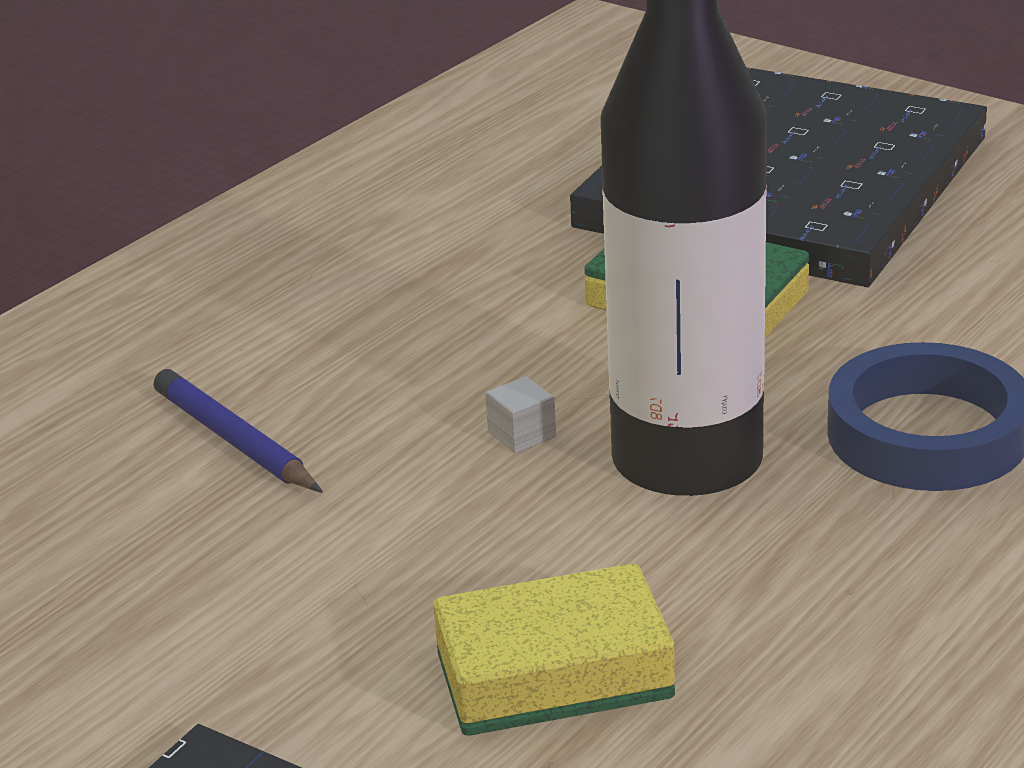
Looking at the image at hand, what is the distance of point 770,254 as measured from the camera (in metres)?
1.21

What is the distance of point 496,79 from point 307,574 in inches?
22.14

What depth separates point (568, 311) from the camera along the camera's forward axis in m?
1.22

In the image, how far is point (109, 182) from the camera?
315.2 centimetres

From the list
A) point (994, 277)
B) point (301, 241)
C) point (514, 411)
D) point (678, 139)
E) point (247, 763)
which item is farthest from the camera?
point (301, 241)

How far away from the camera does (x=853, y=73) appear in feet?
4.83

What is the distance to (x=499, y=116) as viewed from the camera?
1442mm

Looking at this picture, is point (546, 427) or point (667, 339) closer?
point (667, 339)

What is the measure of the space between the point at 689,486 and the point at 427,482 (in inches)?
5.15

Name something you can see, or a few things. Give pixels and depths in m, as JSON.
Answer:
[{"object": "sponge", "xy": [553, 649], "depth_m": 0.918}, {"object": "marker", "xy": [234, 429], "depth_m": 1.110}]

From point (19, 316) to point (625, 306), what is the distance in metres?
0.40

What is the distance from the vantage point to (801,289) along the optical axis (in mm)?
1212

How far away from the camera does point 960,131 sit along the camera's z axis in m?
1.33

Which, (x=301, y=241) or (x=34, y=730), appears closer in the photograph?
(x=34, y=730)

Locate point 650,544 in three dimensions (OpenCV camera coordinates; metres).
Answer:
(0.066, 0.076, 1.030)

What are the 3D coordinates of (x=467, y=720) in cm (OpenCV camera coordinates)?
(-1.9, 14.2, 91.6)

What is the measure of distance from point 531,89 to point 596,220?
0.21 m

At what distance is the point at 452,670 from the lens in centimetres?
91.9
